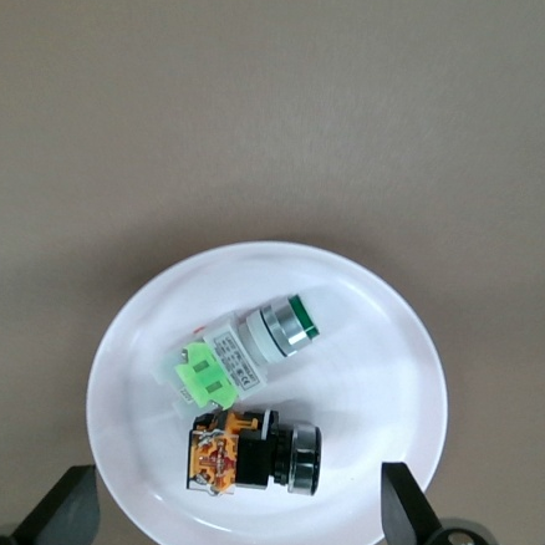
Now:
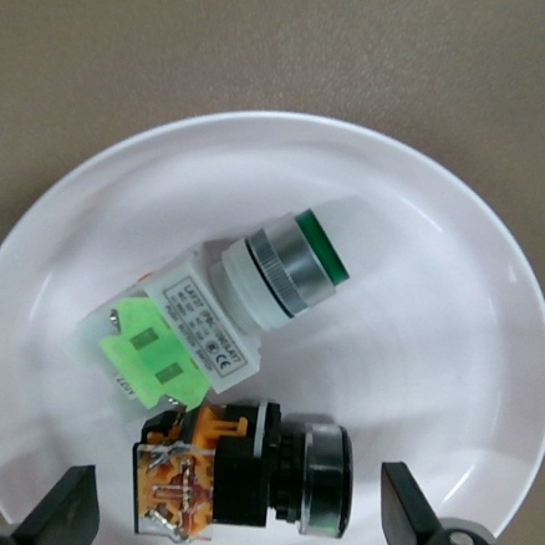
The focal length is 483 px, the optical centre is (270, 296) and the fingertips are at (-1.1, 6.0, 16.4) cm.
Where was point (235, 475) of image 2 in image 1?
[250, 450]
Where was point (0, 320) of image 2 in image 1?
[111, 356]
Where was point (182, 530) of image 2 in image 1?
[215, 488]
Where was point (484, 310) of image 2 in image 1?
[405, 356]
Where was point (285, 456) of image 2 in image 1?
[280, 442]
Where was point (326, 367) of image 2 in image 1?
[307, 386]
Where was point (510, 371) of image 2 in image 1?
[422, 395]
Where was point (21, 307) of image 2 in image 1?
[123, 348]
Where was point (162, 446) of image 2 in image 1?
[206, 432]
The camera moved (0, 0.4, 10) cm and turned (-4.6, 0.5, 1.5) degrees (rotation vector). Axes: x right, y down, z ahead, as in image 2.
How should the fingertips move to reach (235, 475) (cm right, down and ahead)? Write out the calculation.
Match in image 1: (250, 450)
Lens distortion: small
Without the rotation = (250, 450) rotated by (4.6, -0.5, -1.5) degrees = (250, 409)
Disparity in y = 409 - 475 = -66 px
Pixels from centre = 409 - 296 = 113 px
Depth = (focal length * move down - pixels from centre * move ahead) / disparity = (483 * 0.4 - 113 * 10) / (-66) = (193.2 - 1130) / (-66) = -936.8 / (-66) = 14.2 cm
Right of the camera = (x - centre x) * depth / focal length = (235 - 270) * 14.2 / 483 = -1.0 cm
Down from the camera = (y - centre y) * depth / focal length = (475 - 296) * 14.2 / 483 = 5.3 cm
Offset = (right, down, depth) - fingertips = (-1.0, 5.3, 14.2) - (-1.1, 6.0, 16.4) = (0.1, -0.7, -2.2) cm
Is that point where the fingertips would close? yes
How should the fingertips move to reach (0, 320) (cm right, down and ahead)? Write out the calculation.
Match in image 1: (111, 356)
Lens distortion: small
Without the rotation = (111, 356) rotated by (4.6, -0.5, -1.5) degrees = (109, 321)
Disparity in x = 109 - 0 = 109 px
Pixels from centre = 109 - 270 = -161 px
Depth = (focal length * move right - pixels from centre * move ahead) / disparity = (483 * 0 - (-161) * 10) / 109 = (0 - (-1610)) / 109 = 1610 / 109 = 14.8 cm
Right of the camera = (x - centre x) * depth / focal length = (0 - 270) * 14.8 / 483 = -8.3 cm
Down from the camera = (y - centre y) * depth / focal length = (320 - 296) * 14.8 / 483 = 0.7 cm
Offset = (right, down, depth) - fingertips = (-8.3, 0.7, 14.8) - (-1.1, 6.0, 16.4) = (-7.2, -5.3, -1.6) cm
Is that point where the fingertips would close? no
